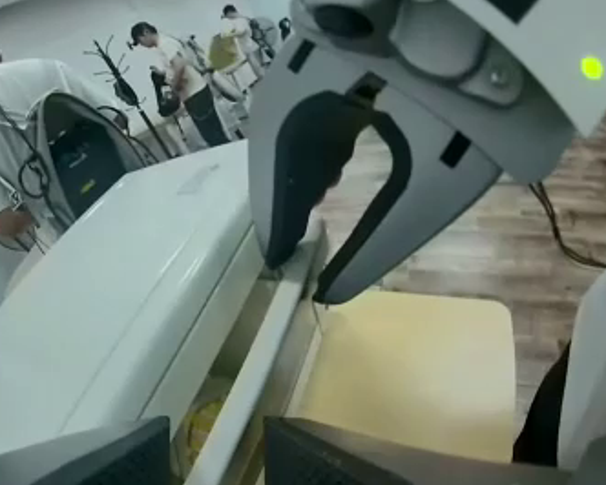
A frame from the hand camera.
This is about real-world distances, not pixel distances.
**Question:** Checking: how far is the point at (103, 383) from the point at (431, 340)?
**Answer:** That's roughly 0.379 m.

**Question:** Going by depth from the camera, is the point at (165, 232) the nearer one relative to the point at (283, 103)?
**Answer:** no

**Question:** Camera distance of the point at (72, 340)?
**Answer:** The point at (72, 340) sits about 0.100 m away.

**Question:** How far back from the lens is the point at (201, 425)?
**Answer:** The camera is 0.180 m from the point at (201, 425).

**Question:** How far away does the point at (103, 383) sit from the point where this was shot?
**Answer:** Maybe 0.089 m.

